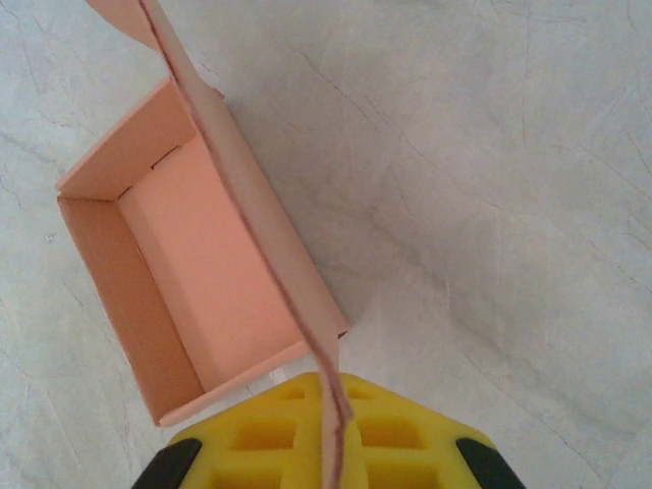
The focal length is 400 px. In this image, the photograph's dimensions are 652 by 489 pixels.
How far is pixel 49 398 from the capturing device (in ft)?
0.94

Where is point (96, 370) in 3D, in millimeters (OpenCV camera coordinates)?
(-155, 86, 273)

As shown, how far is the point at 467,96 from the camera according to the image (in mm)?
192

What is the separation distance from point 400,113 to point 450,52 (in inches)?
1.45

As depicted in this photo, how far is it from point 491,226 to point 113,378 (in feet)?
0.83

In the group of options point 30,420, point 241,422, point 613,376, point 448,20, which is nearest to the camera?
point 241,422

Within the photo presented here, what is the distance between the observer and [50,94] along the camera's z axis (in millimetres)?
283

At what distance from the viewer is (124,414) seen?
0.869 ft

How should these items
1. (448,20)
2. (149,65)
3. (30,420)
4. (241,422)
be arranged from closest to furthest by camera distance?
(241,422), (448,20), (149,65), (30,420)

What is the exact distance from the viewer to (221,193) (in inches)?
9.15

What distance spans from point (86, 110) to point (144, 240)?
10.5 cm

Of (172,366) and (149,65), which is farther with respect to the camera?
(149,65)

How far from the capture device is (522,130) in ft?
0.61

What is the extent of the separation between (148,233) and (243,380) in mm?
120

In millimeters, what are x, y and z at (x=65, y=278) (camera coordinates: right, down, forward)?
(-181, 23, 281)

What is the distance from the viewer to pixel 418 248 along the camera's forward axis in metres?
0.20

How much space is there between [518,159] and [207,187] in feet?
0.55

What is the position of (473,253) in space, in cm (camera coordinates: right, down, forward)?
(7.3, 0.4, 19.3)

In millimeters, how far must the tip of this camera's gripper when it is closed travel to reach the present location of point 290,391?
14

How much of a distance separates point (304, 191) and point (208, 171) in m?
0.06

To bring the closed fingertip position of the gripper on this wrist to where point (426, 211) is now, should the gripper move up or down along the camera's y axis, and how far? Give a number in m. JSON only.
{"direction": "up", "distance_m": 0.052}

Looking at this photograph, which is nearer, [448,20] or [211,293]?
[448,20]

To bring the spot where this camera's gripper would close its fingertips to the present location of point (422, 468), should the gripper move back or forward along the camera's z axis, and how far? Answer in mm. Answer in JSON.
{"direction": "back", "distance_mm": 35}

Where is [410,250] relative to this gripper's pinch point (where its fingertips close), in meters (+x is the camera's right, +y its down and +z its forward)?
(0.043, -0.033, 0.110)

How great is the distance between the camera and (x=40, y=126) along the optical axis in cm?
28.7

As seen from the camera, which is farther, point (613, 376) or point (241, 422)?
point (613, 376)

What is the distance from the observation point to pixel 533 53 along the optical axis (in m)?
0.18
